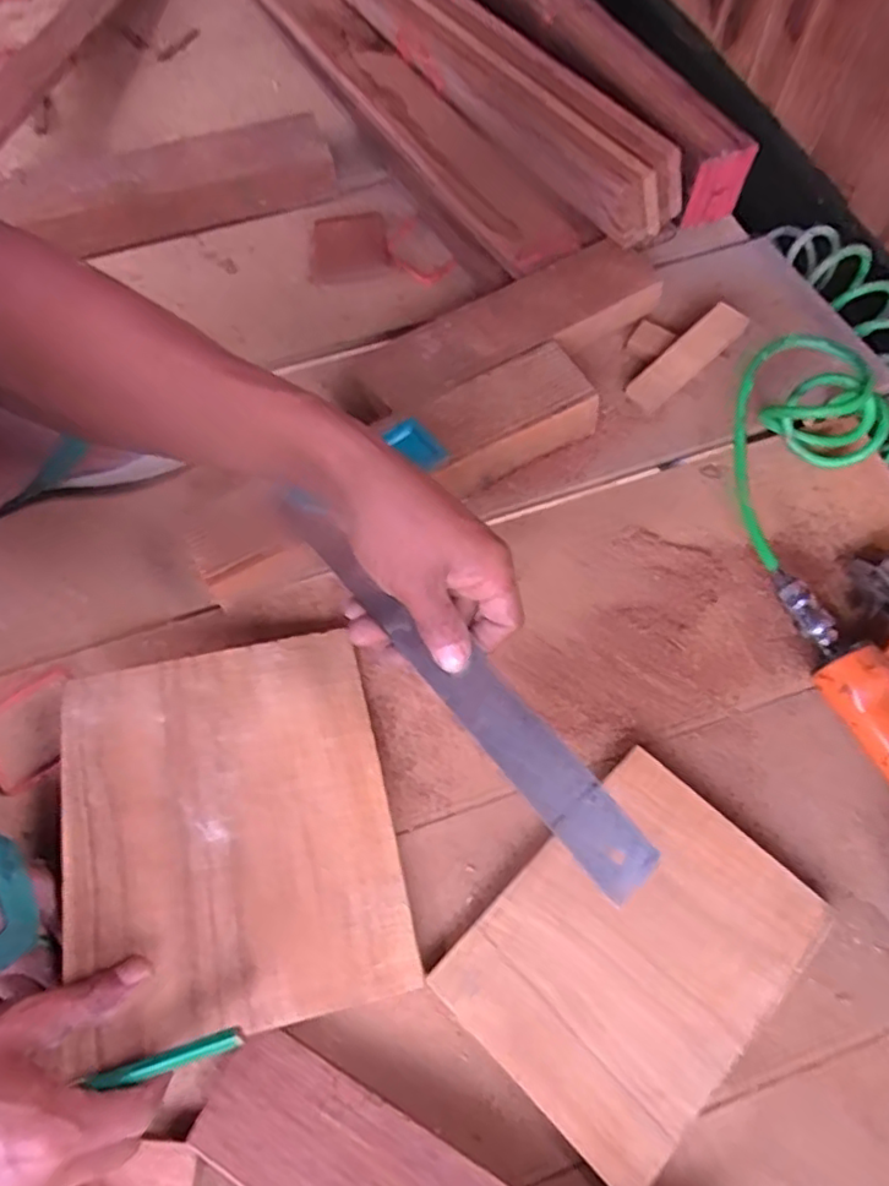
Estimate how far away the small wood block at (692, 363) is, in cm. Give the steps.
Endpoints: (635, 404), (738, 311)
Real size ≈ 11.4 cm
Apparent size = sqrt((738 - 635)^2 + (404 - 311)^2) = 139 px
Focal length ≈ 710 px
Depth = focal length * real size / apparent size = 710 * 11.4 / 139 = 58.2 cm
